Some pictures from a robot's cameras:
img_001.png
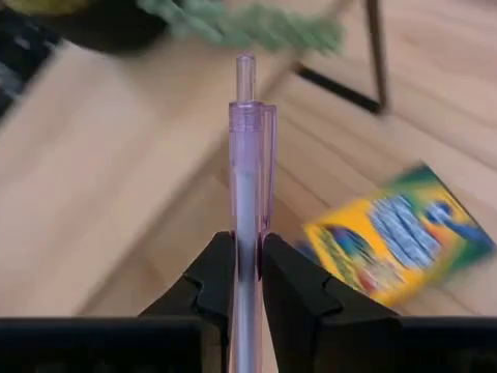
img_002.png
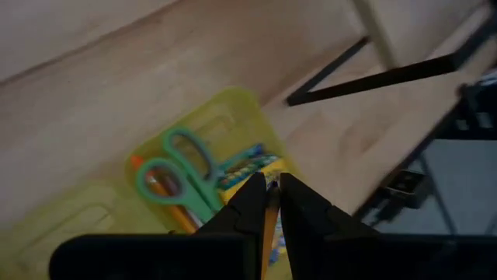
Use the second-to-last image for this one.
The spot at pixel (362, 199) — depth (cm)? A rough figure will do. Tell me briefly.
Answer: Maybe 28 centimetres.
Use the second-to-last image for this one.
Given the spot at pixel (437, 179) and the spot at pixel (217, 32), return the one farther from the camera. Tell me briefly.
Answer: The spot at pixel (437, 179) is further away.
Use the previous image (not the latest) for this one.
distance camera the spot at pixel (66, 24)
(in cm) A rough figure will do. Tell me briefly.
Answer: 18 centimetres.
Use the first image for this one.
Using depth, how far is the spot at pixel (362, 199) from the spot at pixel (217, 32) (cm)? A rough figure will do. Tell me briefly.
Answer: Approximately 17 centimetres.
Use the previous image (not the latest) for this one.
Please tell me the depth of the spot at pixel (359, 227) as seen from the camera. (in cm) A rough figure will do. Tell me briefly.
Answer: Estimated at 25 centimetres.
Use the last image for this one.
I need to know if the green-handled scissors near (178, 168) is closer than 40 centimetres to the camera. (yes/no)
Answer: Yes
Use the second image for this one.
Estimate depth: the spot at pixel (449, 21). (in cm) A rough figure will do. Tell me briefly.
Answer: The camera is 19 centimetres from the spot at pixel (449, 21).
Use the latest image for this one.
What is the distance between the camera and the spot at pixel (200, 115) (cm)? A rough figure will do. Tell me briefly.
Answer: Depth: 27 centimetres.
